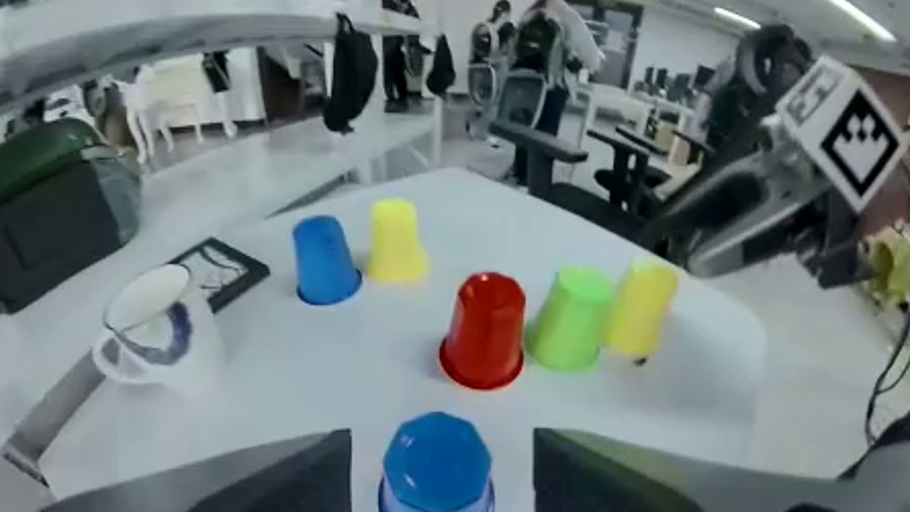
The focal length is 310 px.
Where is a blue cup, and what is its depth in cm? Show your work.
Location: (330, 279)
Opposite edges: (324, 215), (330, 303)
Size in the image = sqrt((330 - 324)^2 + (303 - 215)^2) = 88 px
Actual size: about 9.0 cm
Distance = focal length * actual size / size in the image = 310 * 9.0 / 88 = 31.7 cm
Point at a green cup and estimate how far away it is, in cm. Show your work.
Location: (565, 332)
Opposite edges: (541, 310), (605, 327)
Size in the image = sqrt((605 - 541)^2 + (327 - 310)^2) = 66 px
Actual size: about 5.5 cm
Distance = focal length * actual size / size in the image = 310 * 5.5 / 66 = 25.8 cm
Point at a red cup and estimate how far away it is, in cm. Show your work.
Location: (483, 345)
Opposite edges: (451, 329), (523, 332)
Size in the image = sqrt((523 - 451)^2 + (332 - 329)^2) = 72 px
Actual size: about 5.3 cm
Distance = focal length * actual size / size in the image = 310 * 5.3 / 72 = 22.8 cm
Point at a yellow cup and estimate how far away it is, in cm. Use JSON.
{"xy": [647, 289], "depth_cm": 24.1}
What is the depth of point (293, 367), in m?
0.247
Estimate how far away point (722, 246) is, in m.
0.175
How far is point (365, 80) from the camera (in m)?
0.663
